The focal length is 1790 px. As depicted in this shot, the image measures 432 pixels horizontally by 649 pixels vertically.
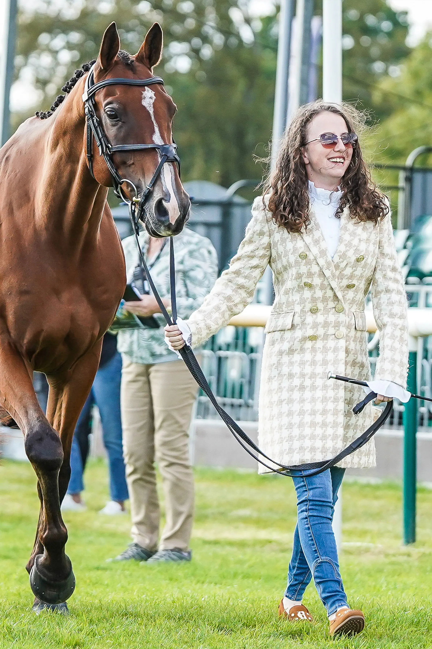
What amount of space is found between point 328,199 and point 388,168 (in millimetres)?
15587

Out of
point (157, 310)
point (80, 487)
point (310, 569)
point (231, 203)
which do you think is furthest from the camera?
point (231, 203)

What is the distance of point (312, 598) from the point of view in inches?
324

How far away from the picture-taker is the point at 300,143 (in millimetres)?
7160

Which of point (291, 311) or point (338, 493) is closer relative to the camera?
point (291, 311)

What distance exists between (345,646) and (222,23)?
6058 cm

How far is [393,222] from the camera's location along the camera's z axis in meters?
22.9

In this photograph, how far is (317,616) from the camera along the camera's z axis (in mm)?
7285

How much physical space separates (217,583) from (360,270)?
2777mm

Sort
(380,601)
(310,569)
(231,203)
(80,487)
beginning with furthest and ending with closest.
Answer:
1. (231,203)
2. (80,487)
3. (380,601)
4. (310,569)

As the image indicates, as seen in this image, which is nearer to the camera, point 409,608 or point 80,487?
point 409,608

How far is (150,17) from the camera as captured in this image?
63.2 m

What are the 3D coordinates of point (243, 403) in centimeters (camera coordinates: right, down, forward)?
(27, 78, 1750)

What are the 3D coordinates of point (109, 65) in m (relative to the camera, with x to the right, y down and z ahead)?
(-0.41, -1.00, 6.88)

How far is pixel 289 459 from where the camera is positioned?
6.82 meters

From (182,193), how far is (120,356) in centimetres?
795

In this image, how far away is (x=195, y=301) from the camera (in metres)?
10.4

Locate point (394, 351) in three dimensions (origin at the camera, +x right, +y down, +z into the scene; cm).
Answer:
(68, 10, 676)

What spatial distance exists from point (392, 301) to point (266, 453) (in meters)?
0.77

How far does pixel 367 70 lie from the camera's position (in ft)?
239

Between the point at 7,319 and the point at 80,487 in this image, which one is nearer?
the point at 7,319

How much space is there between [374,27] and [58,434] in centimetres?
6907

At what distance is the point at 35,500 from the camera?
15.0 m
